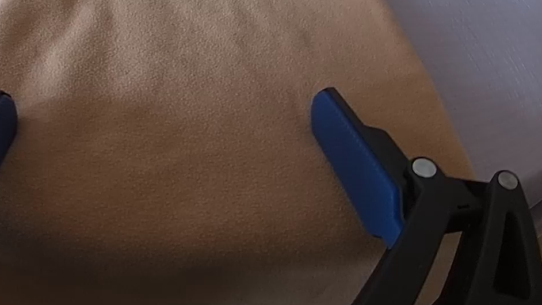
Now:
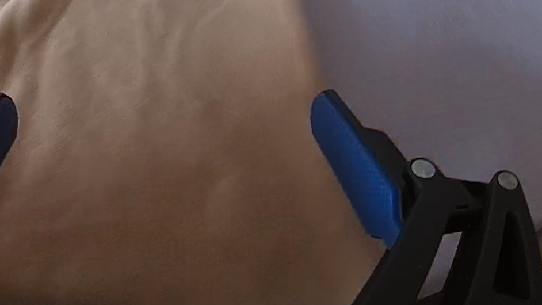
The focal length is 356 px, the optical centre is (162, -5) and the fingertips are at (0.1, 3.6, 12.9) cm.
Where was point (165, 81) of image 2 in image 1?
[252, 13]
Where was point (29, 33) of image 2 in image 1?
out of view
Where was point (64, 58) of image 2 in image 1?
out of view
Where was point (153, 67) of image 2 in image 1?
[235, 1]
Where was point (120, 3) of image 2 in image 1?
out of view
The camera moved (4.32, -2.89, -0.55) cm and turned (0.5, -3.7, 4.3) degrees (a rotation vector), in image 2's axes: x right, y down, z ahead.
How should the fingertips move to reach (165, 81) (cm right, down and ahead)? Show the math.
In image 1: (252, 13)
Lens distortion: small
Corrected for the turn = (252, 13) rotated by (-0.5, 3.7, -4.3) degrees = (278, 9)
Disparity in x = 278 - 165 = 113 px
Pixels from centre = 278 - 162 = 116 px
Depth = (focal length * move right - pixels from centre * move ahead) / disparity = (356 * 4.32 - 116 * (-0.55)) / 113 = (1537.92 - (-63.8)) / 113 = 1601.72 / 113 = 14.2 cm
Right of the camera = (x - centre x) * depth / focal length = (165 - 162) * 14.2 / 356 = 0.1 cm
Down from the camera = (y - centre y) * depth / focal length = (81 - (-5)) * 14.2 / 356 = 3.4 cm
Offset = (right, down, depth) - fingertips = (0.1, 3.4, 14.2) - (0.1, 3.6, 12.9) = (0.0, -0.2, 1.3) cm
Between the fingers? maybe
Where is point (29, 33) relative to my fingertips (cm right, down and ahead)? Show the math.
In image 1: out of view, so can't triangulate
Depth by eye: about 16.9 cm
Right of the camera: about -6.7 cm
Down from the camera: about 1.9 cm
Offset = (right, down, depth) - fingertips = (-6.7, 1.9, 16.9) - (0.1, 3.6, 12.9) = (-6.8, -1.7, 4.0) cm
Between the fingers? no
